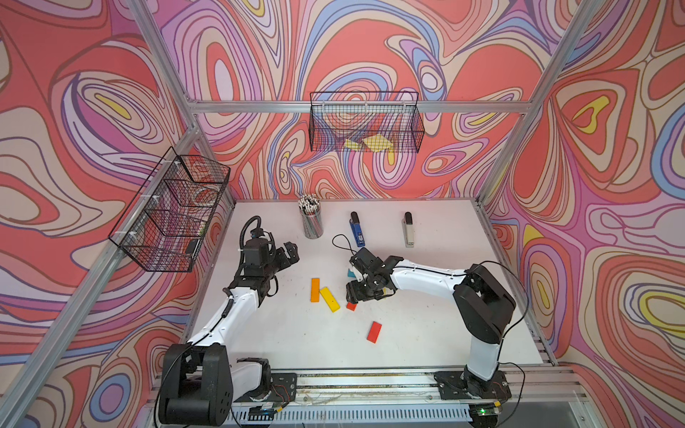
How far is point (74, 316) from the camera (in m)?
0.508
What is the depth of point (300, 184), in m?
1.201
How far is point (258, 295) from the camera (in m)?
0.605
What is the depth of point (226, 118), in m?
0.960
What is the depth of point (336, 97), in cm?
91.9
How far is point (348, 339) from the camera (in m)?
0.838
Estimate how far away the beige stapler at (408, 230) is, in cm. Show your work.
Actual size ≈ 15.0 cm
Edges: (406, 213), (409, 248)
Size in pixels = √((409 − 406)² + (248 − 213)²) = 35 px
Focal length ≈ 260 px
Distance from the camera = focal length × actual size ÷ size in pixels = 260 × 15.0 ÷ 35 = 111.4 cm
